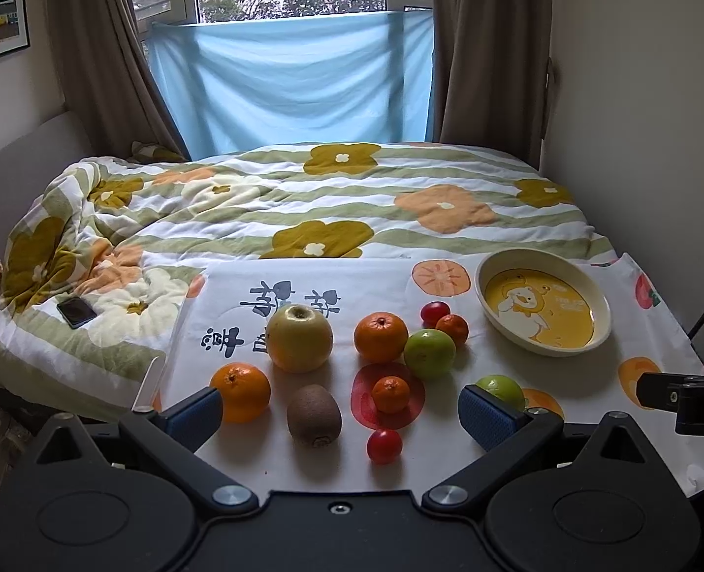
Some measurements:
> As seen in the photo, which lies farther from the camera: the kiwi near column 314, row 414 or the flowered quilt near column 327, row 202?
The flowered quilt is the farther one.
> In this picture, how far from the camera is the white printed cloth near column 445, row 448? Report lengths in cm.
That's 31.9 cm.
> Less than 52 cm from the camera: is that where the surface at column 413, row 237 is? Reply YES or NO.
NO.
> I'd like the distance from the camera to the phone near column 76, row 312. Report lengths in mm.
736 mm, roughly.
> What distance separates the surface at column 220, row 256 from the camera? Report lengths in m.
It's about 0.909 m away.
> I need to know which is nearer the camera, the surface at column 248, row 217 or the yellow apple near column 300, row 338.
Pretty sure it's the yellow apple near column 300, row 338.
